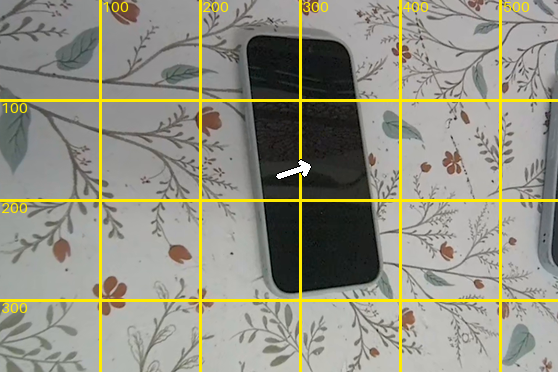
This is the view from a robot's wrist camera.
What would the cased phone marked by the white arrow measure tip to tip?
14.9 centimeters.

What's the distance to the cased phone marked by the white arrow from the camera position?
29.0 centimeters.

